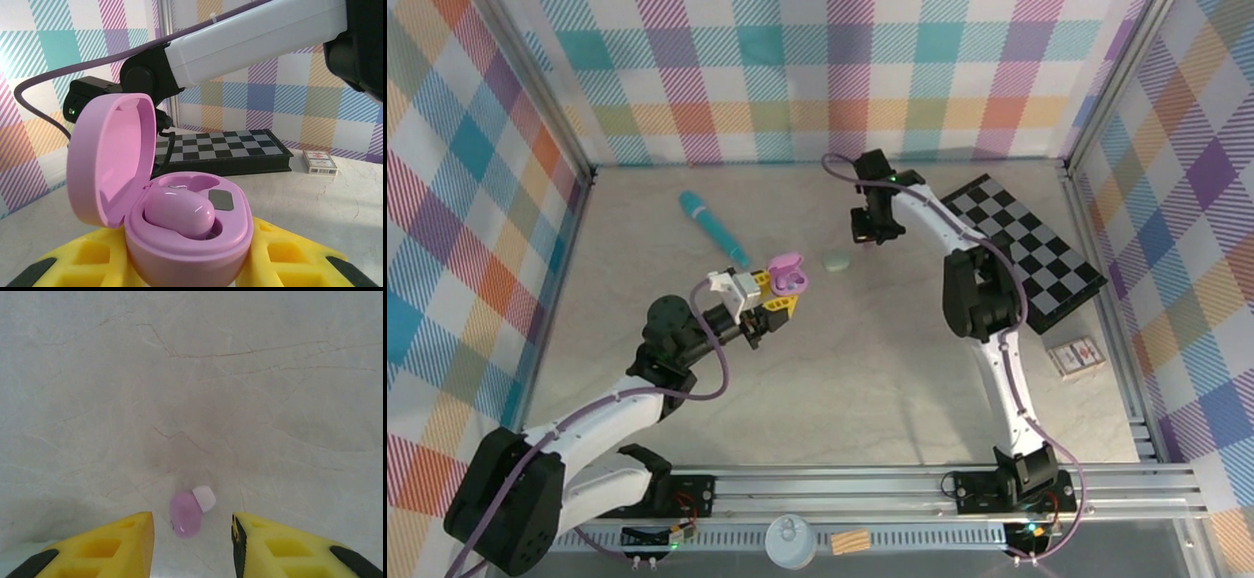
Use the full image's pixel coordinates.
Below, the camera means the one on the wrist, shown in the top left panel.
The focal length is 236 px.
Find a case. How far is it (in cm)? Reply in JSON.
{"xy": [191, 239], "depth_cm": 6.7}
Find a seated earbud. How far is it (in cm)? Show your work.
Location: (179, 212)
Opposite edges: (148, 198), (213, 223)
Span in the image = √((213 - 148)² + (223 - 198)²) = 70 px
True span ≈ 2.1 cm
Depth = focal length · true span / span in the image = 236 · 2.1 / 70 = 7.1 cm
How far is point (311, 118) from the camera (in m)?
0.691
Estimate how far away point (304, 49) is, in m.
0.635
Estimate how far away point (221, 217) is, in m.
0.072
